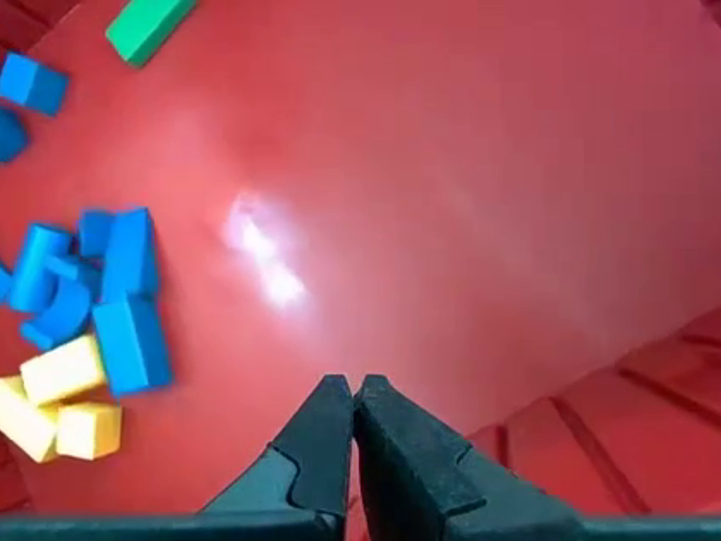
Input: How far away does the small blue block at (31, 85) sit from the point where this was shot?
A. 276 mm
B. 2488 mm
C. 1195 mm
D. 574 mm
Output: A
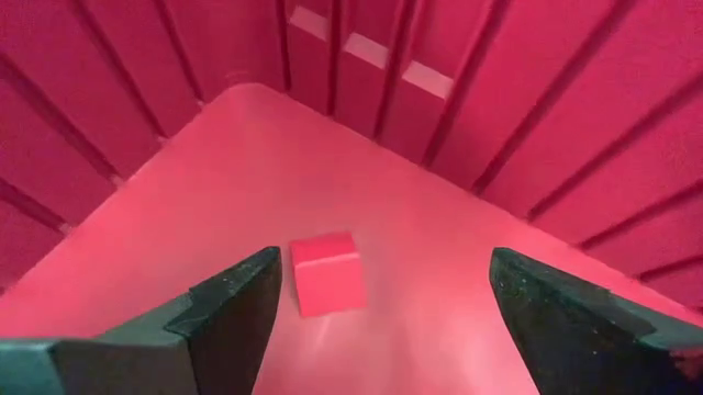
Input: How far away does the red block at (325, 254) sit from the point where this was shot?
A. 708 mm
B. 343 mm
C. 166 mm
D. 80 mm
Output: C
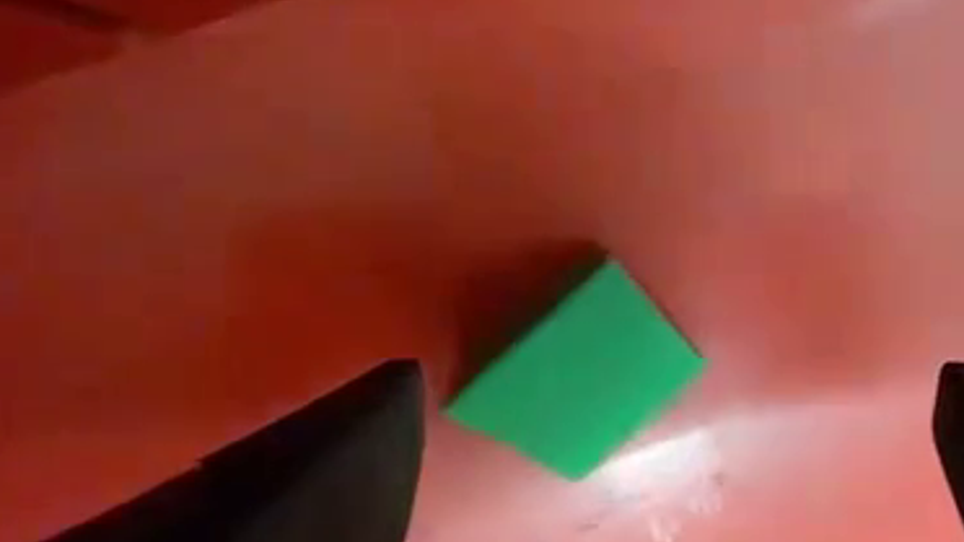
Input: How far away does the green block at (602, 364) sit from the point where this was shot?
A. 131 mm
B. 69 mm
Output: A
